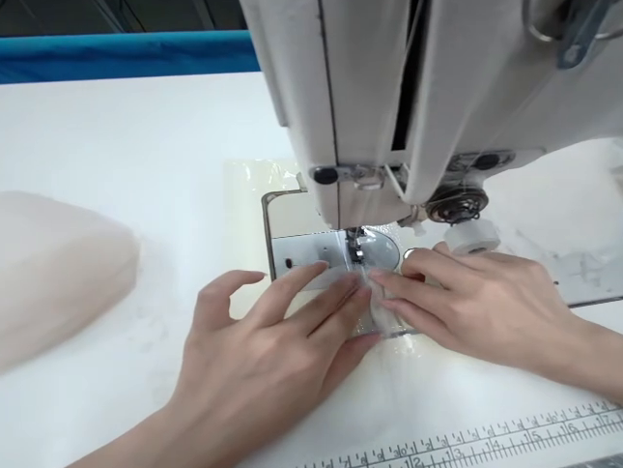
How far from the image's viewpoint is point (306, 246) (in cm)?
25.5

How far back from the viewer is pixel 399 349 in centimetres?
18.9

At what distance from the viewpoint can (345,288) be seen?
0.213 m

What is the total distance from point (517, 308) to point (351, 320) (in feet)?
0.321

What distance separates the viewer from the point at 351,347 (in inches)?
7.07

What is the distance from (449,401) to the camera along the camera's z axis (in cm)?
16.4

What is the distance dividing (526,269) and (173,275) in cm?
25.0

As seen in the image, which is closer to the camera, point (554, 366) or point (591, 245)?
point (554, 366)

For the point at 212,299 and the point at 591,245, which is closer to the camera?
the point at 212,299

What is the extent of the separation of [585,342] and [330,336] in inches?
5.78

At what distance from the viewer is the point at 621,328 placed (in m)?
0.171

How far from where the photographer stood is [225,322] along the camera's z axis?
0.555 ft

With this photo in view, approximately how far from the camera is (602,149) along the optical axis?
0.899ft

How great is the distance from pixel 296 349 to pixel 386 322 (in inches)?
3.06

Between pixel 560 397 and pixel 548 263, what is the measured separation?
5.15 inches

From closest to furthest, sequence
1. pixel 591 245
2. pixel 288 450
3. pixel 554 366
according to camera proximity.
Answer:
pixel 554 366, pixel 288 450, pixel 591 245

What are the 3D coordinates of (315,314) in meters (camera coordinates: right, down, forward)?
(0.002, 0.064, 0.183)

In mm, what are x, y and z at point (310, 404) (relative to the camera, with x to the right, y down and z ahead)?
(-2, 120, 152)

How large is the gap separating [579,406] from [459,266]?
0.495 ft

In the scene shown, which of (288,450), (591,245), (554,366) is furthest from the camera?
(591,245)

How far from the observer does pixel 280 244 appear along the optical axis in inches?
10.22

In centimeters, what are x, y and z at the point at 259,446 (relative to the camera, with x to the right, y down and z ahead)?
(-2.8, 14.2, 14.3)
